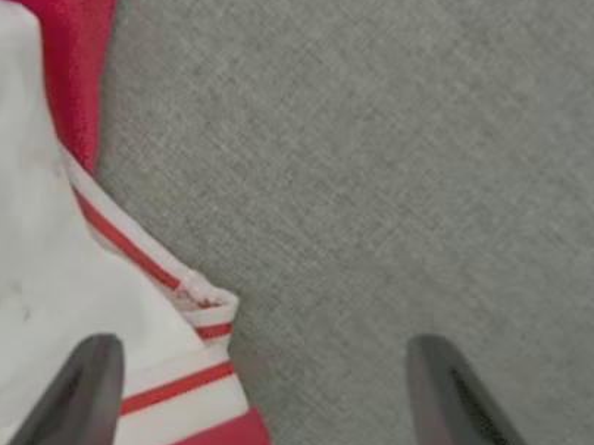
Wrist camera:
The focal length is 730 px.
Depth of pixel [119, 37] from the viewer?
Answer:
Approximately 7.1 inches.
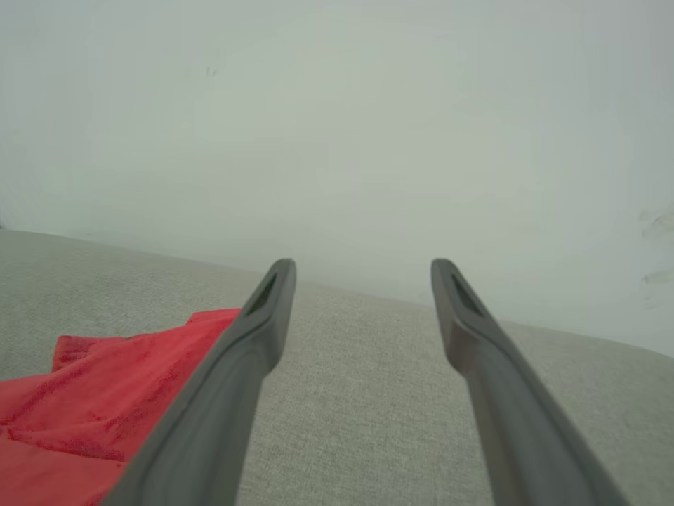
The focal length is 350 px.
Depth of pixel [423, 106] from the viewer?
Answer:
Approximately 19.9 inches.
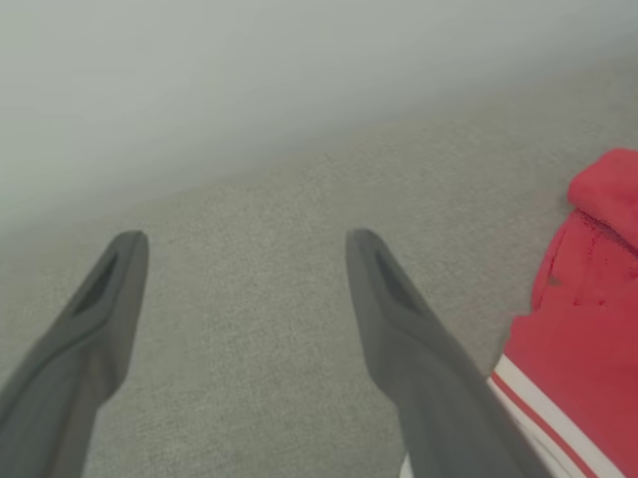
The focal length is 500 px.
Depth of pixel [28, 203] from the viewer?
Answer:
Approximately 22.7 inches.
